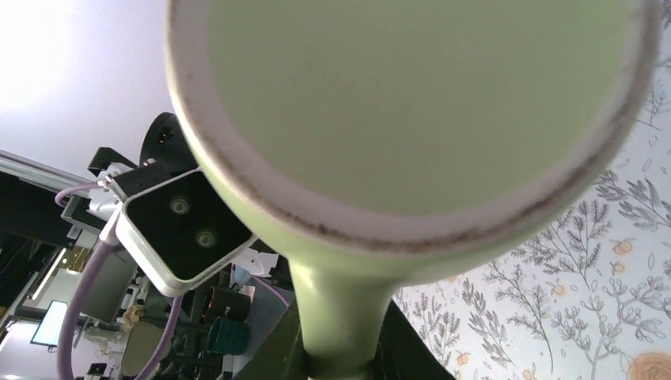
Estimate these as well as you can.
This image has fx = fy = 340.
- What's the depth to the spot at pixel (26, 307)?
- ~3191 millimeters
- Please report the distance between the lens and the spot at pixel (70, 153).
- ~807 millimeters
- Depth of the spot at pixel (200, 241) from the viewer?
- ~142 millimeters
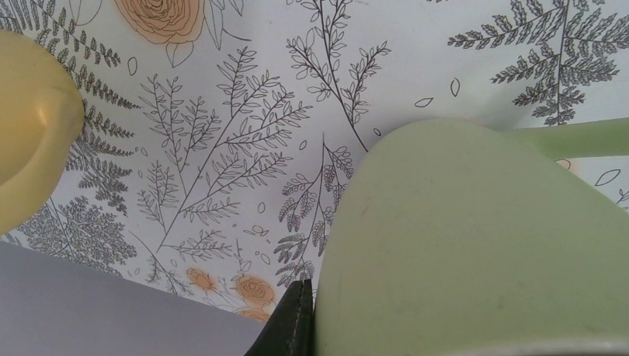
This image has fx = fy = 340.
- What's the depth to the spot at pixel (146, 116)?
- ~165 millimeters
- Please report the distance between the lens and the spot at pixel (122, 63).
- ~152 millimeters
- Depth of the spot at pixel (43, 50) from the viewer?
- ~157 millimeters
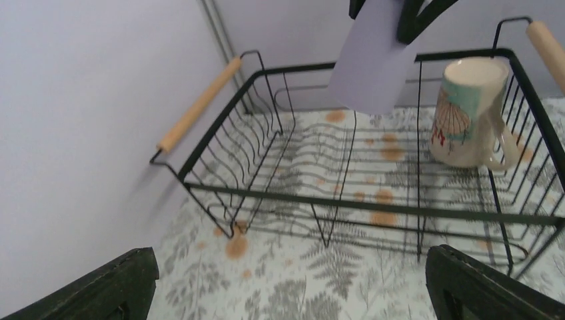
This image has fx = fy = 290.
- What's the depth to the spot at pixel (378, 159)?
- ~534 millimeters
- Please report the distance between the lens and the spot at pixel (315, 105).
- ~736 millimeters
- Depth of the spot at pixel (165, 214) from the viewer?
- ~541 millimeters
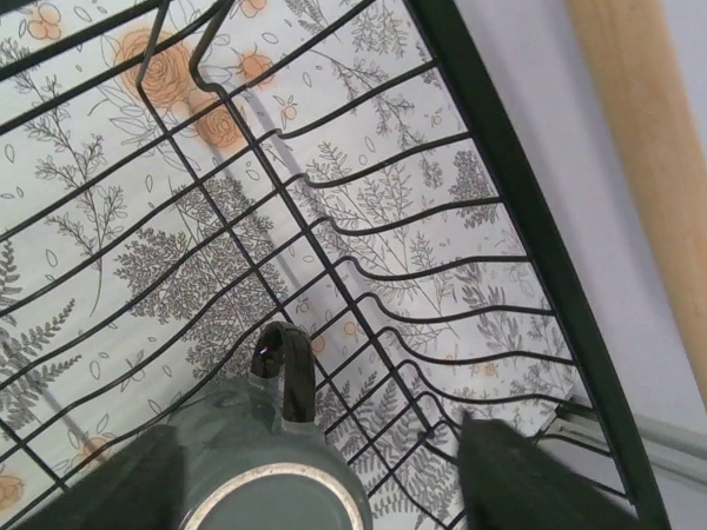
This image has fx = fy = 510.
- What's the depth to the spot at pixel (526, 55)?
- ~289 millimeters
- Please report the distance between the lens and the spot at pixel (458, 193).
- ~364 millimeters
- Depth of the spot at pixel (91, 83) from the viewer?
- ~239 millimeters
